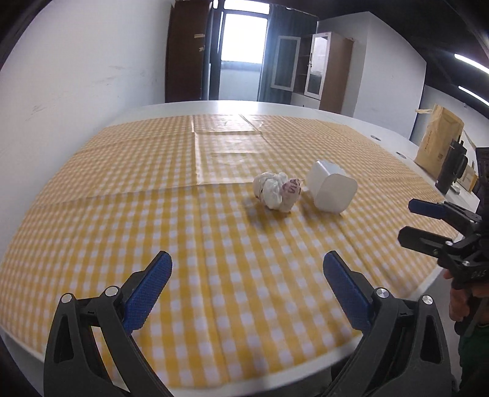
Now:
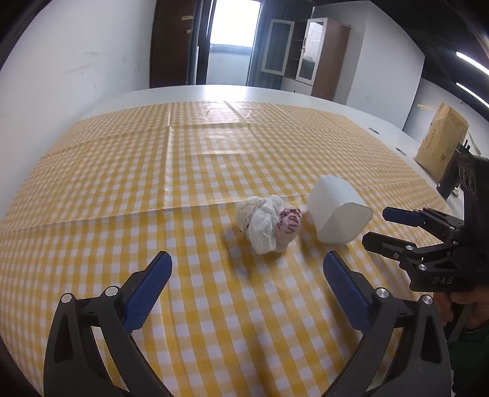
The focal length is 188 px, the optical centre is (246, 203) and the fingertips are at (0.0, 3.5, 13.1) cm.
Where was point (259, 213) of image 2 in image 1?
[270, 180]
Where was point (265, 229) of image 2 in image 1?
[274, 189]
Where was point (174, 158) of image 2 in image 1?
[201, 155]
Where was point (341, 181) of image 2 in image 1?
[334, 165]
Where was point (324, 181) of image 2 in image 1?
[318, 164]
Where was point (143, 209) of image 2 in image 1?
[180, 185]
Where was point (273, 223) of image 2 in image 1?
[280, 186]
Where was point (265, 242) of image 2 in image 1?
[274, 198]
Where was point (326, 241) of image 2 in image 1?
[322, 208]
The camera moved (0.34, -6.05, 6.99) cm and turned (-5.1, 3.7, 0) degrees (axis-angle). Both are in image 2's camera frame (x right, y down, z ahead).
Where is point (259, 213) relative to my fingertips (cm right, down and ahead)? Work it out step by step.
Match in image 1: (270, 180)
Lens distortion: small
With the camera's turn undone = (270, 180) rotated by (5.1, -3.7, 0) degrees = (258, 163)
Disparity in y = 163 - 213 = -50 px
Pixels from centre = 163 - 203 = -40 px
Depth = (focal length * move down - pixels from centre * move ahead) / disparity = (188 * (-6.05) - (-40) * 6.99) / (-50) = (-1137.4 - (-279.6)) / (-50) = -857.8 / (-50) = 17.2 cm
Right of the camera = (x - centre x) * depth / focal length = (259 - 246) * 17.2 / 188 = 1.2 cm
Down from the camera = (y - centre y) * depth / focal length = (213 - 203) * 17.2 / 188 = 0.9 cm
Offset = (right, down, depth) - fingertips = (1.2, 0.9, 17.2) - (0.0, 3.5, 13.1) = (1.2, -2.6, 4.1) cm
Between the fingers? no
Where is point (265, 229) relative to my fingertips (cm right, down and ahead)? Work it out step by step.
Match in image 1: (274, 189)
Lens distortion: small
With the camera's turn undone = (274, 189) rotated by (5.1, -3.7, 0) degrees = (262, 172)
Disparity in y = 172 - 229 = -57 px
Pixels from centre = 172 - 203 = -31 px
Depth = (focal length * move down - pixels from centre * move ahead) / disparity = (188 * (-6.05) - (-31) * 6.99) / (-57) = (-1137.4 - (-216.69)) / (-57) = -920.71 / (-57) = 16.2 cm
Right of the camera = (x - centre x) * depth / focal length = (265 - 246) * 16.2 / 188 = 1.6 cm
Down from the camera = (y - centre y) * depth / focal length = (229 - 203) * 16.2 / 188 = 2.2 cm
Offset = (right, down, depth) - fingertips = (1.6, 2.2, 16.2) - (0.0, 3.5, 13.1) = (1.6, -1.3, 3.1) cm
Between the fingers? no
